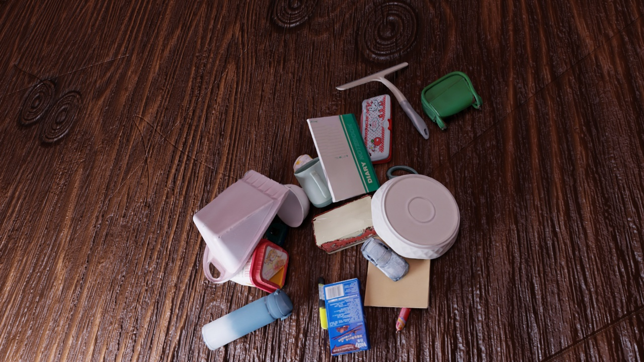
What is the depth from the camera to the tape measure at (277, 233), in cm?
119.7
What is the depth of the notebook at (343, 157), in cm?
113.3
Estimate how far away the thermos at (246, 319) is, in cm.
109.7
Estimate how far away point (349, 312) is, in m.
1.022
